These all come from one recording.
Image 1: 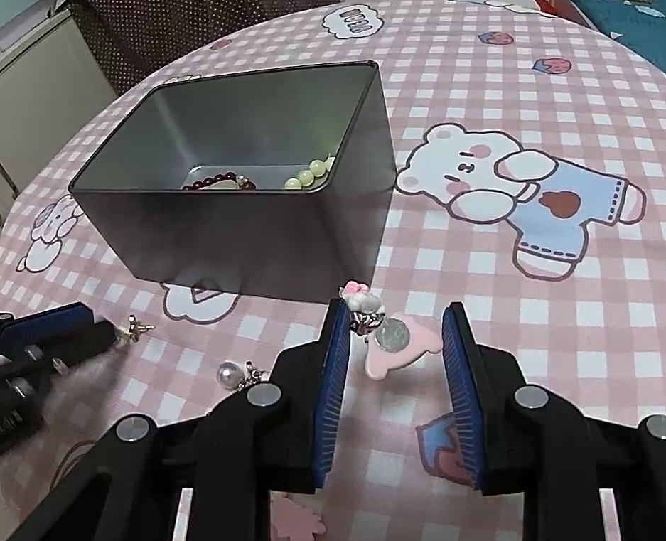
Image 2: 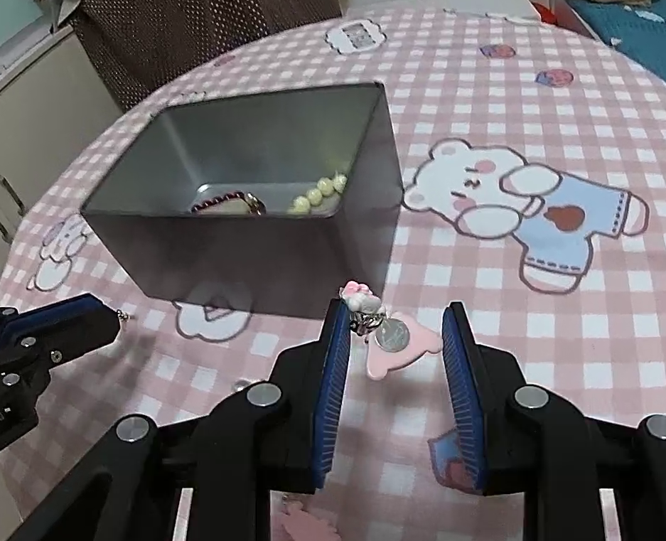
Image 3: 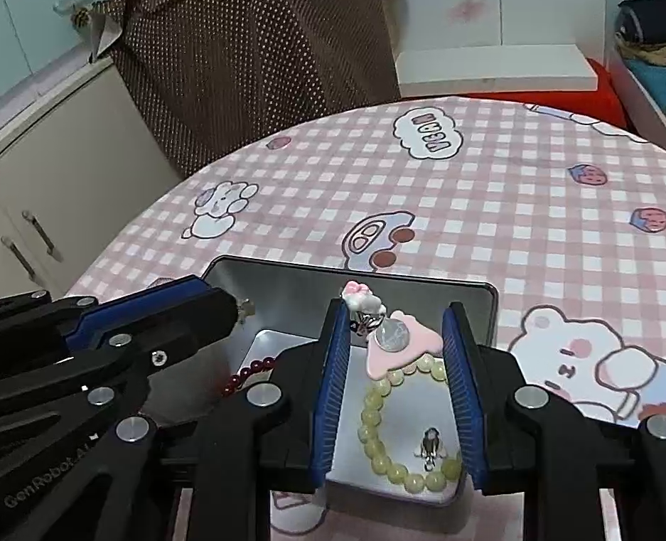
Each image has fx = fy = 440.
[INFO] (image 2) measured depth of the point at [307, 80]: 14 inches
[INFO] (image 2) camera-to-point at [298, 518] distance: 6 inches
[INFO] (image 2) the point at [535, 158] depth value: 9 inches
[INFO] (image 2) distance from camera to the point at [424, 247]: 8 inches
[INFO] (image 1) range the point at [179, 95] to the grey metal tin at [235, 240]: 5 inches
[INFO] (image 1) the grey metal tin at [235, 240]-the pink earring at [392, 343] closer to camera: the pink earring
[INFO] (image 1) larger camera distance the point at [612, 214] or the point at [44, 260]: the point at [44, 260]
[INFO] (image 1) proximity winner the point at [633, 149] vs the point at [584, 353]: the point at [584, 353]
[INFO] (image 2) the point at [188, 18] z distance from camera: 30 inches
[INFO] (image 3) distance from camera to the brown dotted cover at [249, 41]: 28 inches
